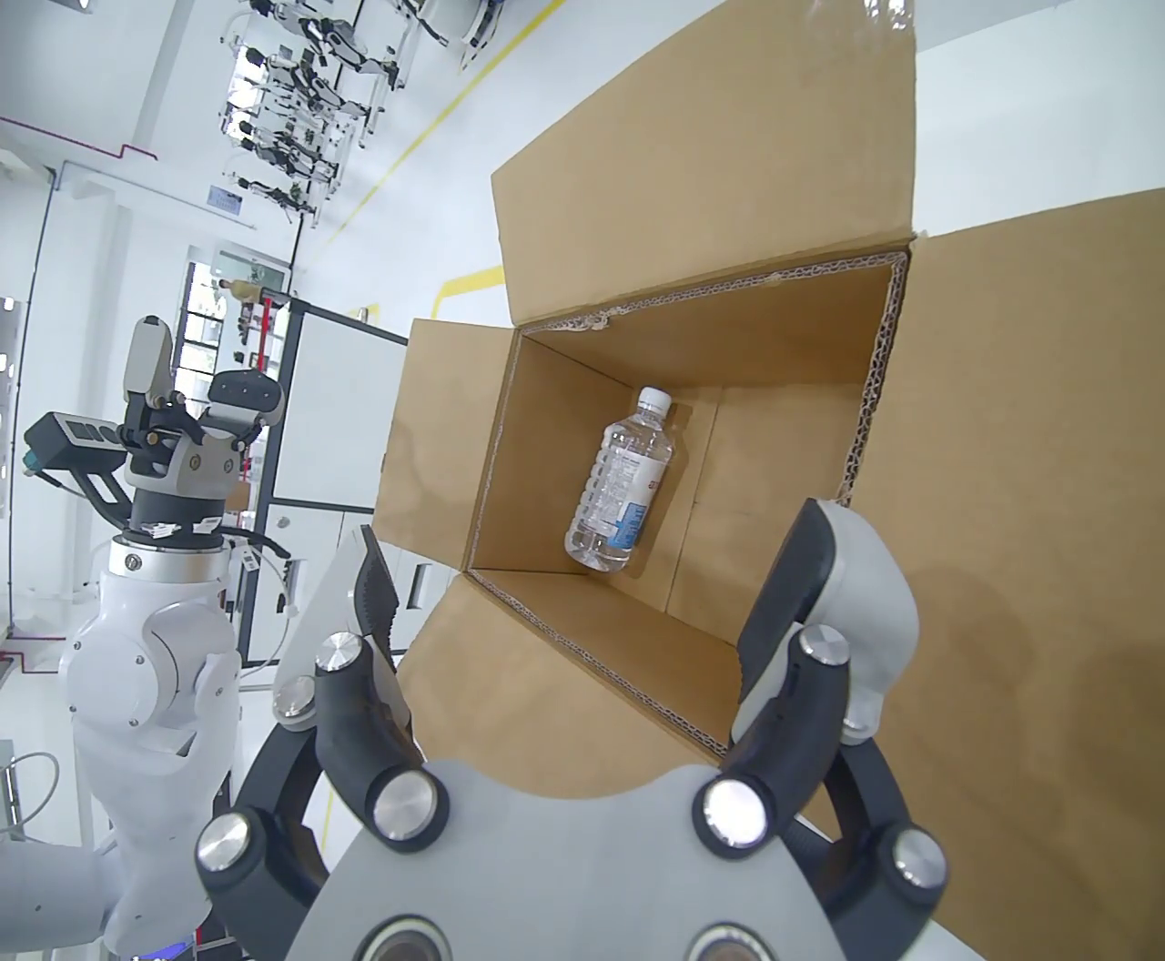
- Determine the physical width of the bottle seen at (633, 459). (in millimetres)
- 63 millimetres
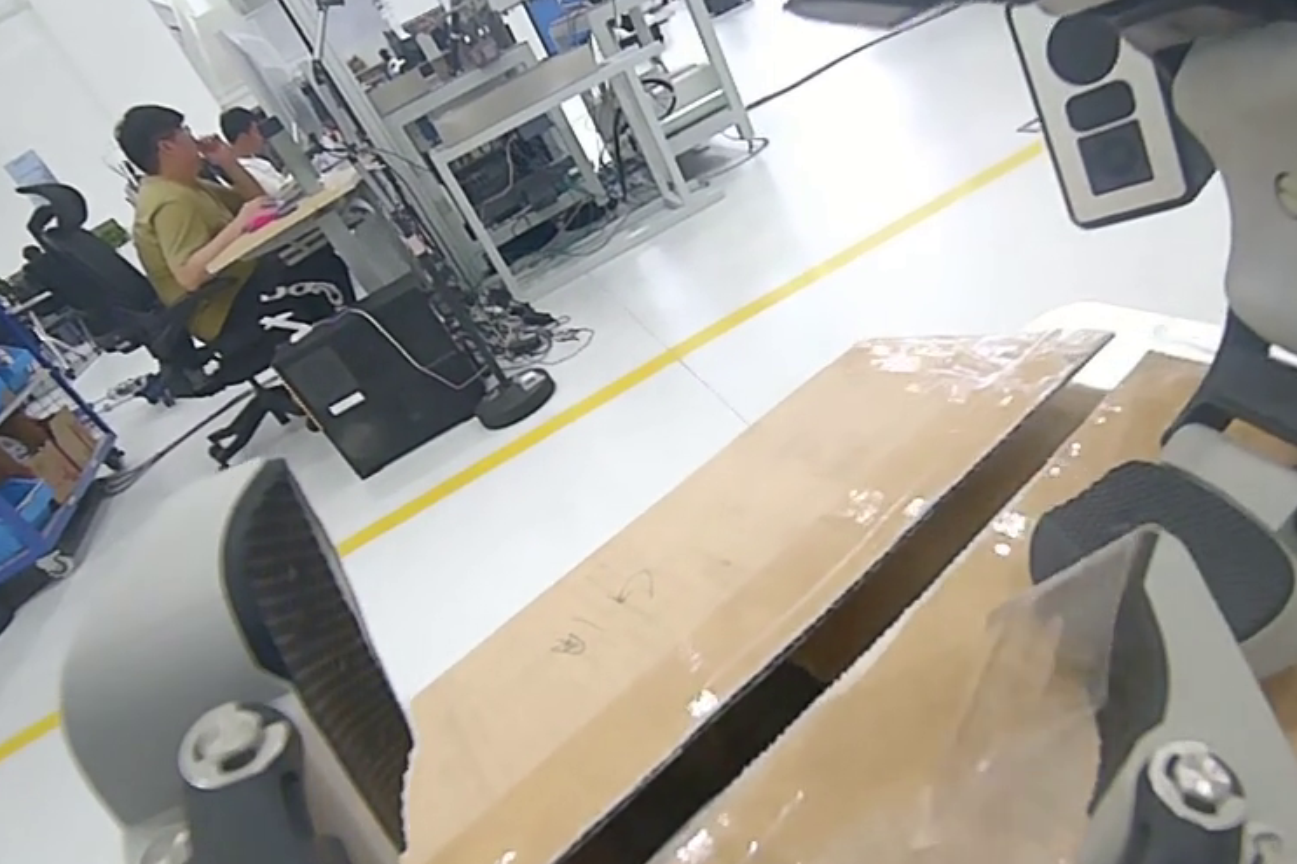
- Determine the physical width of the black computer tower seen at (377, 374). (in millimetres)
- 488 millimetres
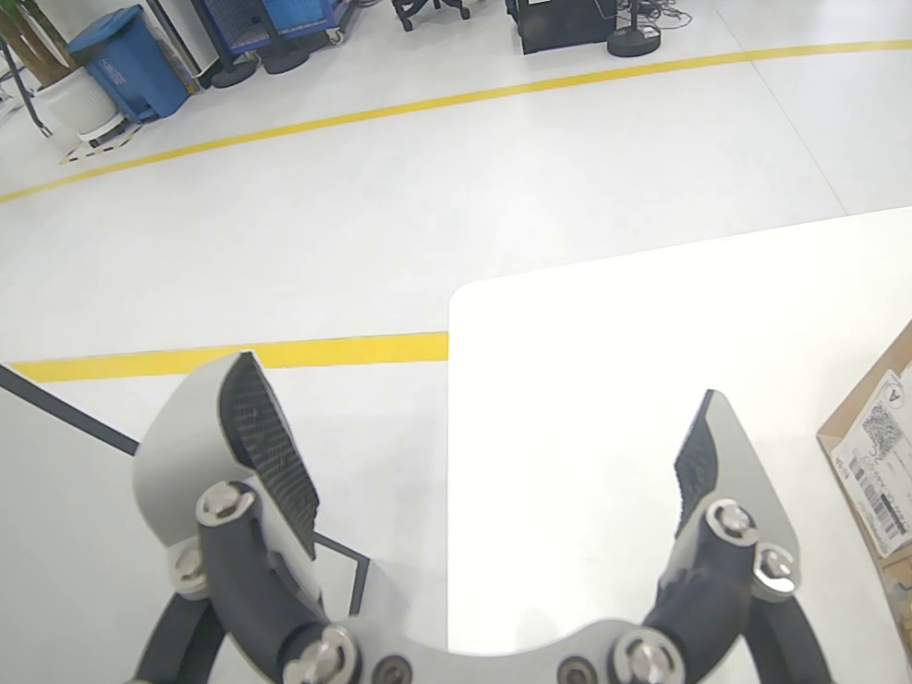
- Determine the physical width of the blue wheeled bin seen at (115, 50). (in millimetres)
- 392 millimetres
